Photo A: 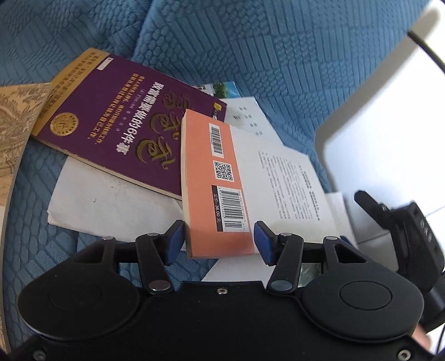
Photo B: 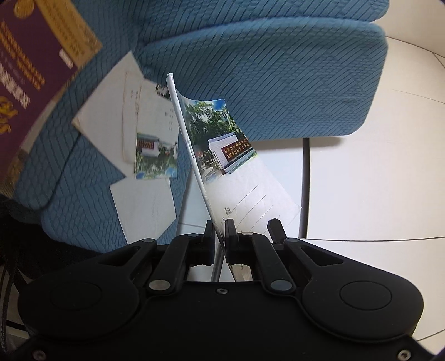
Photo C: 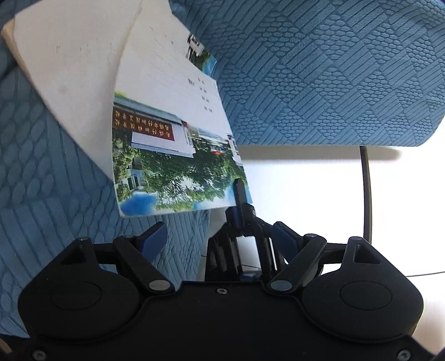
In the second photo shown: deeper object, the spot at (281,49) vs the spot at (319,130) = The spot at (319,130).
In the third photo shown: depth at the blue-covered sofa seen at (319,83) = 0.287 m.
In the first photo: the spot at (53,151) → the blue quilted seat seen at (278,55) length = 0.283 m.
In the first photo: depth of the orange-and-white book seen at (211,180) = 0.170 m.
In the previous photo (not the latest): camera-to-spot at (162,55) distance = 0.357 m.
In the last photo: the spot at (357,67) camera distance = 0.240 m.
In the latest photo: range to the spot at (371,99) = 0.283 m.
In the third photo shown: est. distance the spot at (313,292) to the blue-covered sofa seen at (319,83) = 0.327 m.
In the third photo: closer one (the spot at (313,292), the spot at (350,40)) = The spot at (313,292).
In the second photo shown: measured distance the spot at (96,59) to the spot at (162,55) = 0.146 m.
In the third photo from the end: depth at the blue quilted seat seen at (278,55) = 0.233 m.
